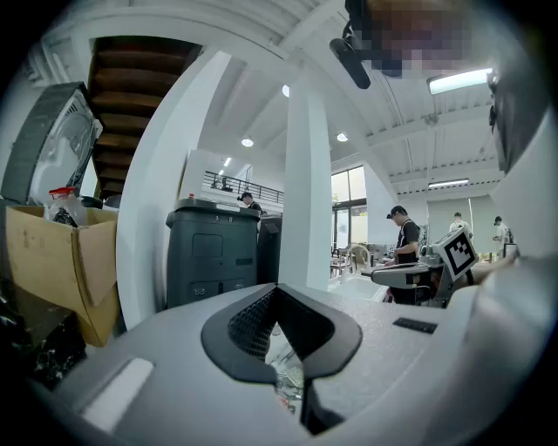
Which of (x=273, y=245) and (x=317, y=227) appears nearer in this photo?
(x=317, y=227)

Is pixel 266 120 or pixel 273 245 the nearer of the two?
pixel 273 245

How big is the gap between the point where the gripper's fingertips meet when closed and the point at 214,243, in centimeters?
68.4

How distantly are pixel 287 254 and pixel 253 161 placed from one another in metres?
5.418

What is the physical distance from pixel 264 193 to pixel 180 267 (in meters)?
5.848

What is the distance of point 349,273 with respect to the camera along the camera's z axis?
1.257m

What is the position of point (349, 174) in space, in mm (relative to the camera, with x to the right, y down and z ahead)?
(3176, -2013, 5353)

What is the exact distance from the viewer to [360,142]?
207.3 centimetres

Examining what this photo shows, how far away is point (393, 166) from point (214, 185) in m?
6.314

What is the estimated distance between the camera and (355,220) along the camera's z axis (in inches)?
197.36

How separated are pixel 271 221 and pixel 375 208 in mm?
4818

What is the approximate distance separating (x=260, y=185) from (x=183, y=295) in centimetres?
588.0

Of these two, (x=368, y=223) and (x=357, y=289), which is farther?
(x=368, y=223)

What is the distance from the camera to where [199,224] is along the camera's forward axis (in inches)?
25.31

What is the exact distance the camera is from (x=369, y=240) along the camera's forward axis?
435.5cm

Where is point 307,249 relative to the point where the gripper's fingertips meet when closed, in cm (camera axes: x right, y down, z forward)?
(14.2, 10.7, 56.1)

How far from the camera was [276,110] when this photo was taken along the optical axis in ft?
10.832

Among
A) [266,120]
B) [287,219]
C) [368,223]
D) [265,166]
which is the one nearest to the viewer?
[287,219]

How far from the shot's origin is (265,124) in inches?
155.19

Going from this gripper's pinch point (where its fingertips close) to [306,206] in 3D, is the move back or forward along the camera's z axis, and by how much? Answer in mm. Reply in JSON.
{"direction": "forward", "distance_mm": 603}

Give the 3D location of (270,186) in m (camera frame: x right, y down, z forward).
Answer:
(-0.388, -1.569, 6.242)

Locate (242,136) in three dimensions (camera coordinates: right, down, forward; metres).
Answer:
(-1.397, -3.234, 4.534)

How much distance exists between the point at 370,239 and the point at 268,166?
17.205 ft

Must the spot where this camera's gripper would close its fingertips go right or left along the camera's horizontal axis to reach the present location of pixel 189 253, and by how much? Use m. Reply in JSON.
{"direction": "left", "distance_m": 0.475}

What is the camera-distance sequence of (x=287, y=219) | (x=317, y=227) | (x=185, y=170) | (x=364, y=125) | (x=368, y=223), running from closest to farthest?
(x=317, y=227) → (x=287, y=219) → (x=185, y=170) → (x=364, y=125) → (x=368, y=223)

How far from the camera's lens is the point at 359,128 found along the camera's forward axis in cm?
184.1

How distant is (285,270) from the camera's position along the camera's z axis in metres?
0.795
